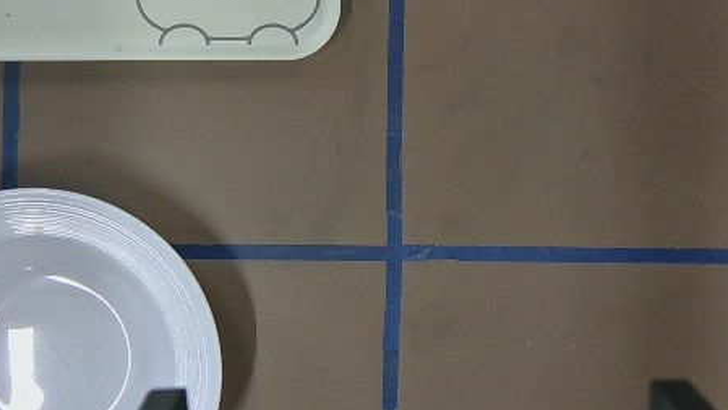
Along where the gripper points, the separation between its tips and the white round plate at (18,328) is 12.1 inches.
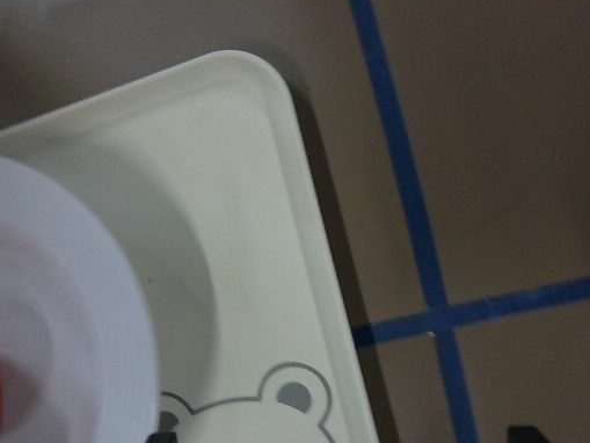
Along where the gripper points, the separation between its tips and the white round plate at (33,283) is 5.1 inches.
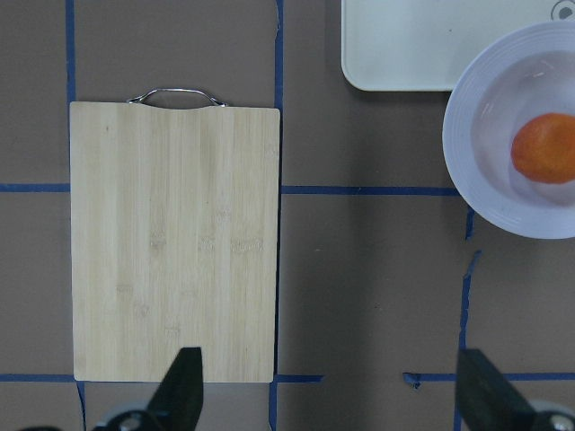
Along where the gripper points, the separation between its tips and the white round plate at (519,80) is 11.7 inches.
